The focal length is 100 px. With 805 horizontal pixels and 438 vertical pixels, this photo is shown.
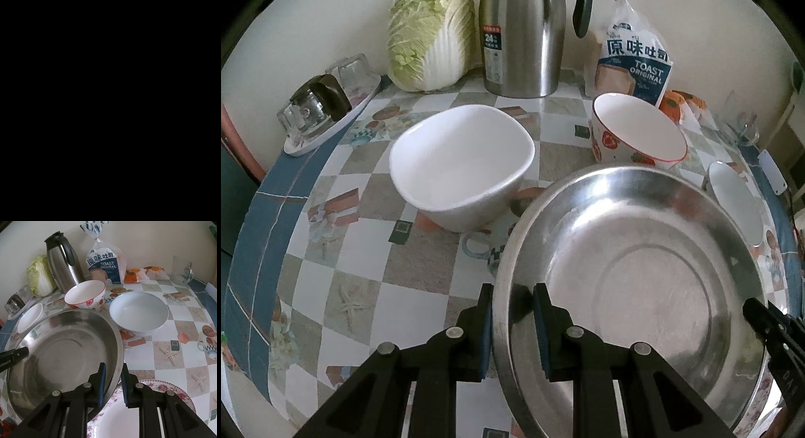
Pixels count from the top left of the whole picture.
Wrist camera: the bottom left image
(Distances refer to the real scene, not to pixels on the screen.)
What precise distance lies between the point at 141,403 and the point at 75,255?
18.24 inches

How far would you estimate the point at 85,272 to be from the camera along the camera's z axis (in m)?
0.464

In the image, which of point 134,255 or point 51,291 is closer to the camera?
point 134,255

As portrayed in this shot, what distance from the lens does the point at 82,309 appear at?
0.203m

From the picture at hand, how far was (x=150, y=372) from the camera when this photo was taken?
6.31 inches

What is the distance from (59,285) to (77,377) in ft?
1.244

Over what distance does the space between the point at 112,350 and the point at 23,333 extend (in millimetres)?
247

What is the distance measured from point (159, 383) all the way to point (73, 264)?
1.290 feet

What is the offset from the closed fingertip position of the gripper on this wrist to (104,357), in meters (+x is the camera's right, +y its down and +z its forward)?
(-0.012, -0.003, 0.035)

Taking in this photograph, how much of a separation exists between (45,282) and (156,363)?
50.3cm

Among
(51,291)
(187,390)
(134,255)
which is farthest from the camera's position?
(51,291)

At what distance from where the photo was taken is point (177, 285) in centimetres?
31.5

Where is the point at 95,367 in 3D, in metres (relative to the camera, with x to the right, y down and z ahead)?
(-0.022, 0.060, 0.156)

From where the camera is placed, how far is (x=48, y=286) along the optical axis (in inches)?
15.12

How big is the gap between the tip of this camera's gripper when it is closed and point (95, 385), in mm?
51

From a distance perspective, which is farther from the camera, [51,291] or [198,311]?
[51,291]

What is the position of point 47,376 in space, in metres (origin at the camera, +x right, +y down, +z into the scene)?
(-0.116, 0.085, 0.153)

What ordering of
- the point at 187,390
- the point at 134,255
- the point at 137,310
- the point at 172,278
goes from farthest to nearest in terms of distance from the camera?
the point at 134,255 > the point at 172,278 > the point at 137,310 > the point at 187,390

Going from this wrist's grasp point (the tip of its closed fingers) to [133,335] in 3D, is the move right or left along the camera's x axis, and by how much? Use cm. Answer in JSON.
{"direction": "right", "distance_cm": 3.8}

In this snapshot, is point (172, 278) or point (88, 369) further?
point (172, 278)

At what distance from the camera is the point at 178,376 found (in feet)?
0.465

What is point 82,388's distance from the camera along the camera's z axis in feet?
0.233

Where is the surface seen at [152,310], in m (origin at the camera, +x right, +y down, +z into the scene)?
(0.094, -0.043, 0.204)

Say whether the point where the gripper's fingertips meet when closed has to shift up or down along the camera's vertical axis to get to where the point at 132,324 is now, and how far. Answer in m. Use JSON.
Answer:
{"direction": "up", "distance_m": 0.058}

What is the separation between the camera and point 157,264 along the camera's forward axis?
0.380m

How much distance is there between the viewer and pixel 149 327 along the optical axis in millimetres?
187

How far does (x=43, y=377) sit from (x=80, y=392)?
0.141m
